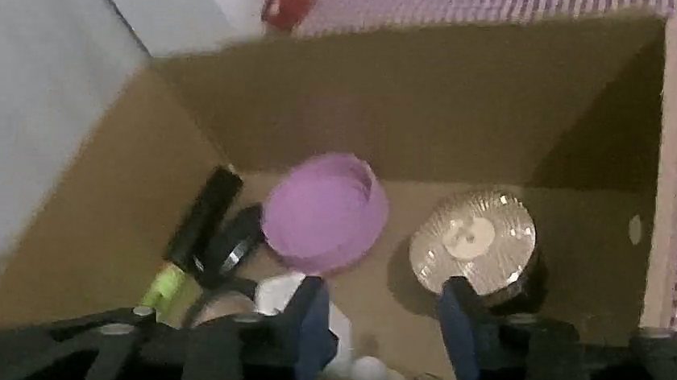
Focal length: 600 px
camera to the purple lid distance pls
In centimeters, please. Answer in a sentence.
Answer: The purple lid sits about 35.9 centimeters away.
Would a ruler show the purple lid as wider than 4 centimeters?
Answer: Yes
